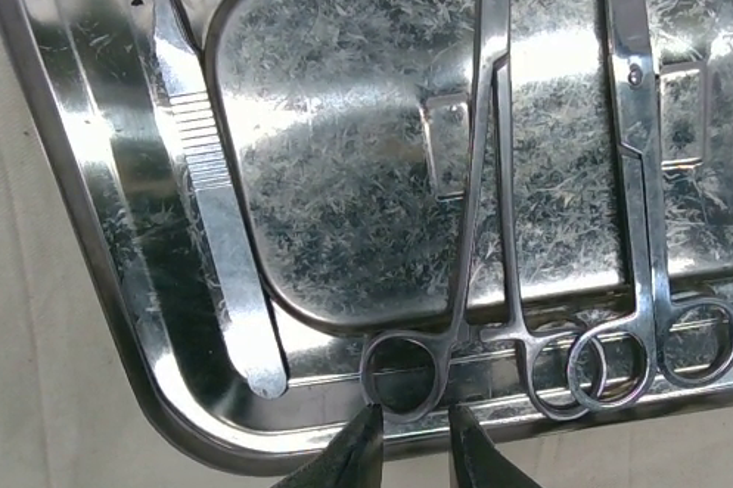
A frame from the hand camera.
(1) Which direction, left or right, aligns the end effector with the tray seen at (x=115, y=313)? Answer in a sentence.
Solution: Compared with the jaws, the tray seen at (x=115, y=313) is off to the left.
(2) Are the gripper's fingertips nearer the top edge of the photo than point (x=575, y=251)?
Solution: No.
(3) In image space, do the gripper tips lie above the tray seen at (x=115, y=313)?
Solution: No.
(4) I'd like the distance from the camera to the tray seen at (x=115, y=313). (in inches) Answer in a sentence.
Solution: From the viewpoint of this photo, the tray seen at (x=115, y=313) is 5.9 inches away.
